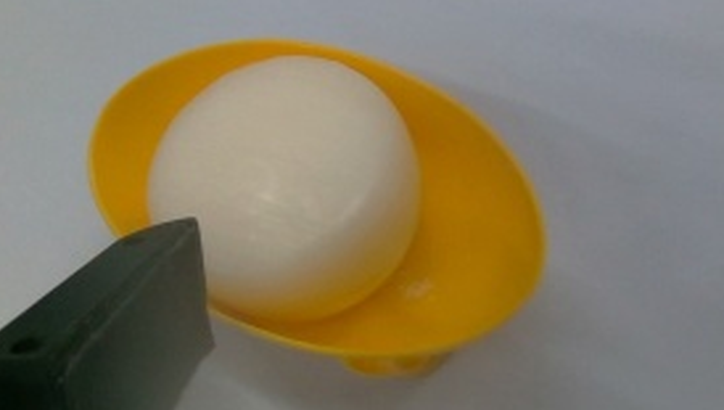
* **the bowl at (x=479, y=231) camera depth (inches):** 6
